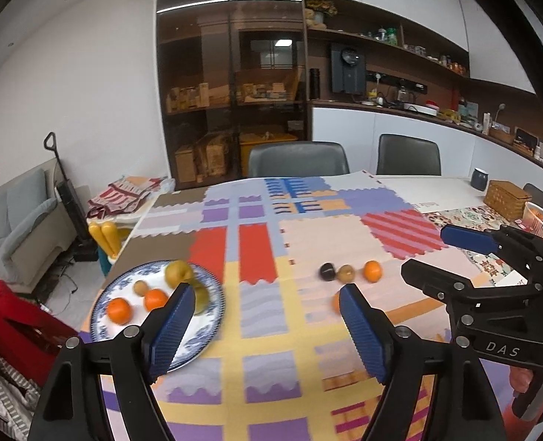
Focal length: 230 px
Pick the farther one: the surface at (441,285) or the surface at (452,164).
Answer:
The surface at (452,164), it's more distant.
Is the surface at (263,134) nearer the camera than the surface at (212,353), or is it the reverse?
Answer:
The closer one is the surface at (212,353).
Range to the surface at (127,151)? A rough figure will do.
Answer:
Roughly 139 cm from the viewpoint.
Verify: the surface at (212,228) has smaller depth from the camera than the surface at (84,328). Write 1 for yes and 0 for no.
Answer:
0
